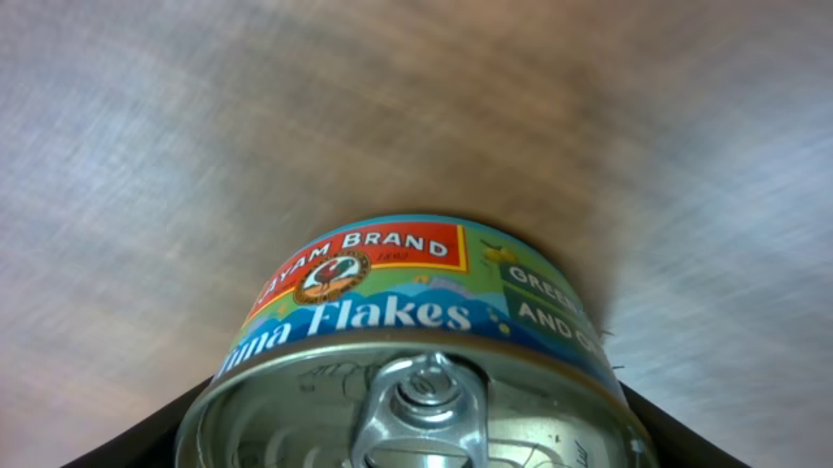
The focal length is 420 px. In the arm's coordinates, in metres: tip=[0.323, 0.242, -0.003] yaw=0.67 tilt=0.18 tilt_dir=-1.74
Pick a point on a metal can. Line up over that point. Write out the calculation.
Metal can: at (414, 359)
Where the gripper would land: (416, 356)
Gap right in the picture ≈ 0.004 m
Gap up in the picture ≈ 0.034 m
Picture right, in the arm's axes = (cos(yaw), sin(yaw)) = (cos(0.67), sin(0.67)) = (0.784, 0.621)
Picture up, in the arm's axes = (-sin(yaw), cos(yaw)) = (-0.621, 0.784)
Move = gap right · picture right + gap up · picture up = 0.004 · (0.784, 0.621) + 0.034 · (-0.621, 0.784) = (-0.018, 0.029) m
New position = tip + move = (0.323, 0.242) + (-0.018, 0.029) = (0.305, 0.271) m
Length of the move = √((-0.018)² + 0.029²) = 0.034 m
Lined up before the move (within 0.02 m)? 0.034 ≥ 0.02, so no
